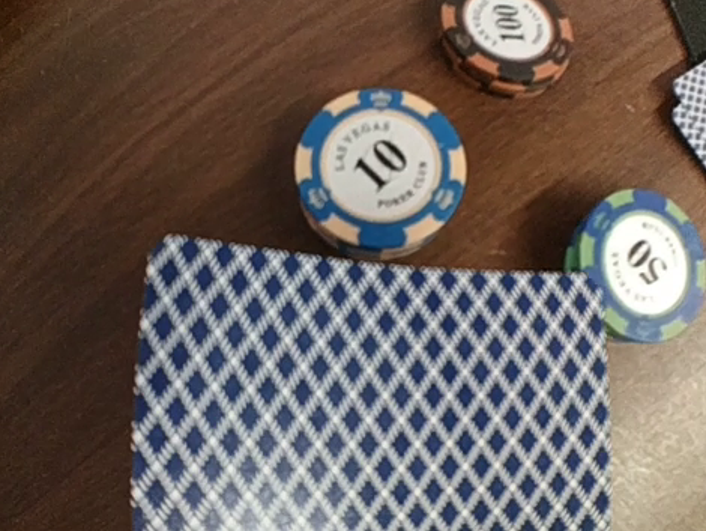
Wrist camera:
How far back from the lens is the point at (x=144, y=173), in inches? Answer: 5.2
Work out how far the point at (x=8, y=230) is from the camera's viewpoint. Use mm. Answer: 129
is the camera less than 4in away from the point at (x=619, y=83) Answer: no
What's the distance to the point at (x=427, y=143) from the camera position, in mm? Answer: 117
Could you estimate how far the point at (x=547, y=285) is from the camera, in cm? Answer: 6.3
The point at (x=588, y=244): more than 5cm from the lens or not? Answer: yes
